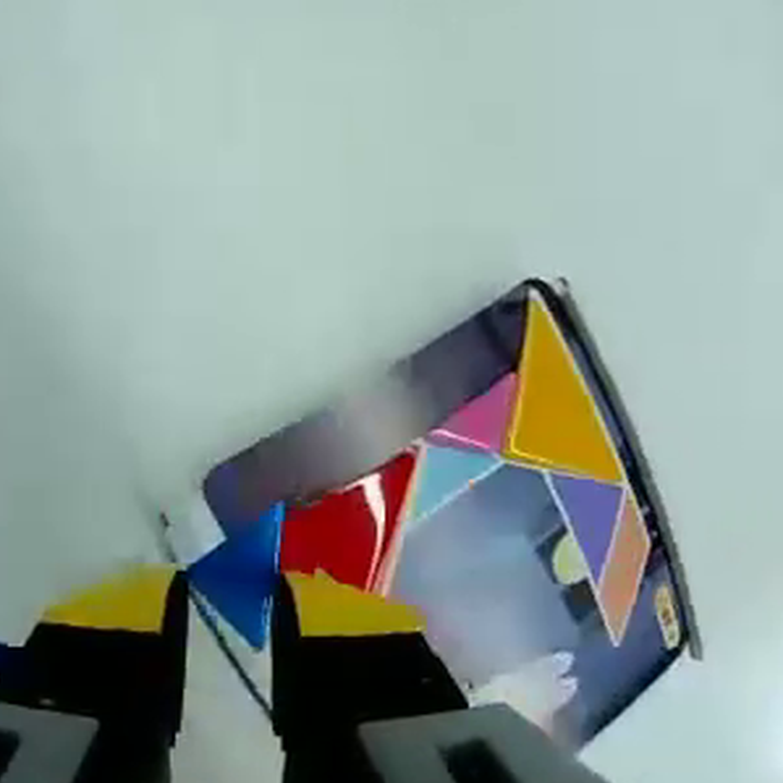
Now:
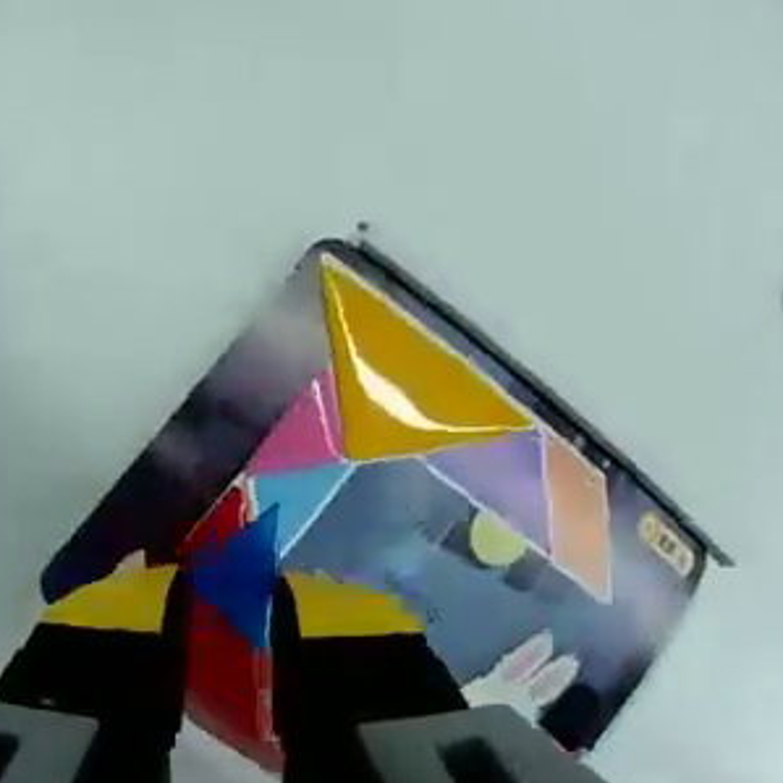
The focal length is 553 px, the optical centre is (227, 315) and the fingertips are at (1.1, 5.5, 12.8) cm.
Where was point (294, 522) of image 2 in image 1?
[440, 494]
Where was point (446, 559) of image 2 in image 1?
[534, 562]
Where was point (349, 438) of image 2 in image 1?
[509, 437]
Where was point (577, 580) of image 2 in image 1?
[605, 618]
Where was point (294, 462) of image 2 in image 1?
[464, 442]
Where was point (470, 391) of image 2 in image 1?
[593, 437]
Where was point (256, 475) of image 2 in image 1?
[431, 443]
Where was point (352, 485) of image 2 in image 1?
[494, 477]
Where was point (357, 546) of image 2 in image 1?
[481, 527]
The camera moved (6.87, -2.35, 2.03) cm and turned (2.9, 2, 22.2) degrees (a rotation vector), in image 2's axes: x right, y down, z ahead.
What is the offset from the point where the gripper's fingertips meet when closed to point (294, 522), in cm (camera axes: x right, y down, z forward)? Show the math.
In image 1: (440, 494)
Lens distortion: too large to triangulate
Depth: about 15.4 cm
Right of the camera: about 2.0 cm
Down from the camera: about 6.1 cm
From the fingertips = (right, down, depth) - fingertips = (2.0, 6.1, 15.4) - (1.1, 5.5, 12.8) = (0.9, 0.6, 2.6) cm
Would the fingertips close on that exact spot? no
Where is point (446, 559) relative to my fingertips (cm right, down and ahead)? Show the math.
In image 1: (534, 562)
Lens distortion: too large to triangulate
Depth: about 14.7 cm
Right of the camera: about 6.7 cm
Down from the camera: about 7.4 cm
From the fingertips = (right, down, depth) - fingertips = (6.7, 7.4, 14.7) - (1.1, 5.5, 12.8) = (5.6, 1.9, 1.9) cm
Would the fingertips close on that exact spot? no
